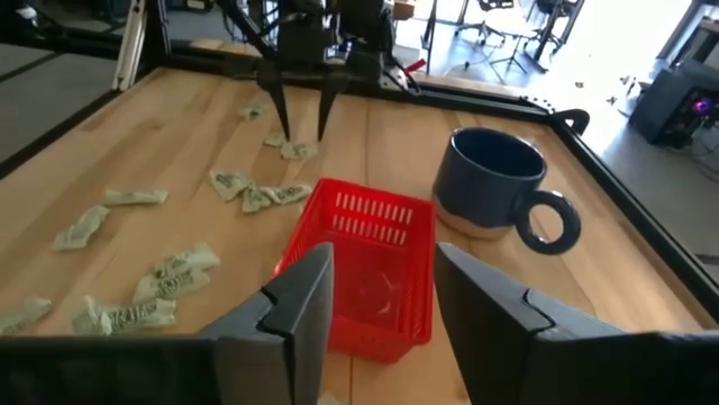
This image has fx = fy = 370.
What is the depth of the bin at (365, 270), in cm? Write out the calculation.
Actual size ≈ 14.9 cm
Edges: (341, 353), (378, 189)
Size in pixels = sqrt((378 - 341)^2 + (353 - 189)^2) = 168 px
Distance = focal length * actual size / size in pixels = 370 * 14.9 / 168 = 32.8 cm
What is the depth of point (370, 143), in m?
0.53
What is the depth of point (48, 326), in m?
0.26
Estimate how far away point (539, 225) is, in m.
0.43
